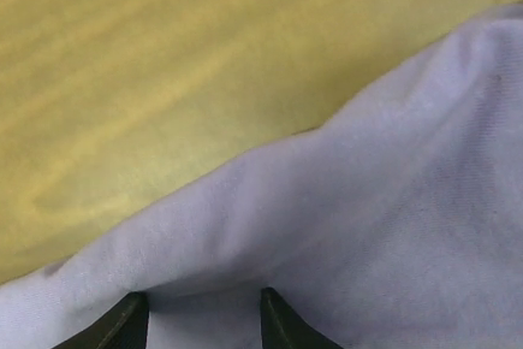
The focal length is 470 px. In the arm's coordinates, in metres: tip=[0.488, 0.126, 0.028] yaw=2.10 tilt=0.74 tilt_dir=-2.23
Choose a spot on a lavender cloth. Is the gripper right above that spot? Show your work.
Lavender cloth: at (427, 225)
Spot straight below the gripper: (211, 290)
Gap right in the picture ~ 0.065 m
Gap up in the picture ~ 0.024 m
Picture right, in the arm's axes = (cos(yaw), sin(yaw)) = (cos(2.10), sin(2.10)) = (-0.505, 0.863)
Picture up, in the arm's axes = (-sin(yaw), cos(yaw)) = (-0.863, -0.505)
Move = gap right * picture right + gap up * picture up = 0.065 * (-0.505, 0.863) + 0.024 * (-0.863, -0.505) = (-0.054, 0.044) m
Goal = tip + move = (0.488, 0.126) + (-0.054, 0.044) = (0.434, 0.170) m
Length of the move = sqrt((-0.054)**2 + 0.044**2) = 0.070 m
Lined up (within 0.02 m)? 0.070 >= 0.02, so no
